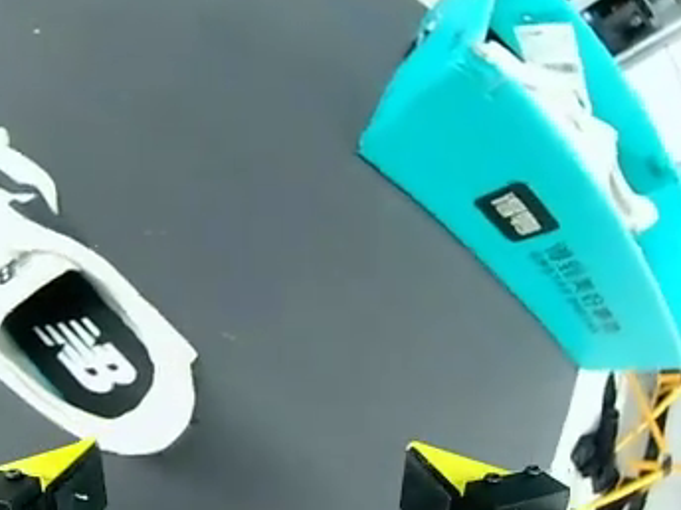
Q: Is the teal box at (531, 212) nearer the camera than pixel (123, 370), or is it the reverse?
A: Pixel (123, 370).
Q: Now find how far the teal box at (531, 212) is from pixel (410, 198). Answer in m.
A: 0.111 metres.
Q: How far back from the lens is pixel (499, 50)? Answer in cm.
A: 41.3 centimetres.
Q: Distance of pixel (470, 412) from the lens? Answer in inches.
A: 14.2 inches.
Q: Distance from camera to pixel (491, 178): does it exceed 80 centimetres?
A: No.
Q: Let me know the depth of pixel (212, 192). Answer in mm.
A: 289 millimetres.
